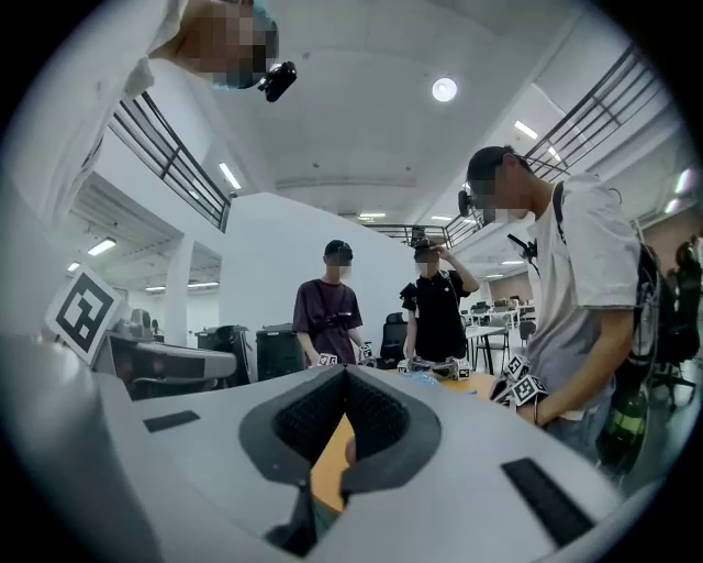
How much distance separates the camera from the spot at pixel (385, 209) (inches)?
~251.4 in.

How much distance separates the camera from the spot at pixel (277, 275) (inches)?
~99.0 in.

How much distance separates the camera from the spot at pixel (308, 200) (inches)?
~234.1 in.

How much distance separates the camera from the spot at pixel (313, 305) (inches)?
~40.8 in.

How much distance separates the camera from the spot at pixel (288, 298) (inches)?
~96.7 in.

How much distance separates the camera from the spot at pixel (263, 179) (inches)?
~172.6 in.

